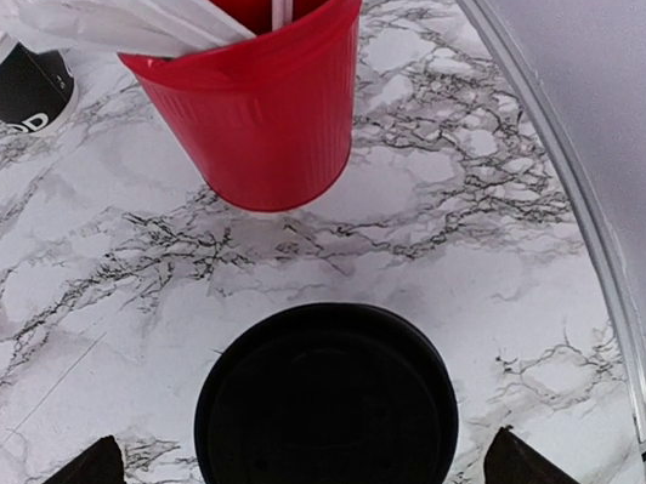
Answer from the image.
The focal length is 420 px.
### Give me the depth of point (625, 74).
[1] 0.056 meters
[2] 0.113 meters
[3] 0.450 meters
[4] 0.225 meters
[4]

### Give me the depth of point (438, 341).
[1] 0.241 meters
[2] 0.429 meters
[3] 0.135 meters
[1]

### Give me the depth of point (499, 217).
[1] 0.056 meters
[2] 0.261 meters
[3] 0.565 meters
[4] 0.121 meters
[2]

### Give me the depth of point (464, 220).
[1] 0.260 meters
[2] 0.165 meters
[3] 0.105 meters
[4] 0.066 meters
[1]

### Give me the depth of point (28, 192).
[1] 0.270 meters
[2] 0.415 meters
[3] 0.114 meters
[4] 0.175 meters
[1]

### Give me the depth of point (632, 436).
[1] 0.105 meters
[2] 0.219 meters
[2]

